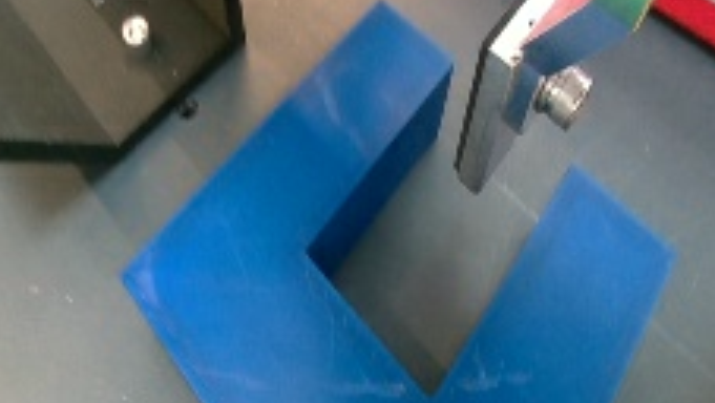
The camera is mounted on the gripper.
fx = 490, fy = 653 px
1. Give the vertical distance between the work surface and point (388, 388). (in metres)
0.030
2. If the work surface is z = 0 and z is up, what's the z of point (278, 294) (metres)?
0.030
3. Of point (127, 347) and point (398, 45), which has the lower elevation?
point (127, 347)
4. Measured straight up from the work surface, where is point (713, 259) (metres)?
0.000
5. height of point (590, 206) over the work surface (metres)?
0.030
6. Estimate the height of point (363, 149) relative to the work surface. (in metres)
0.030
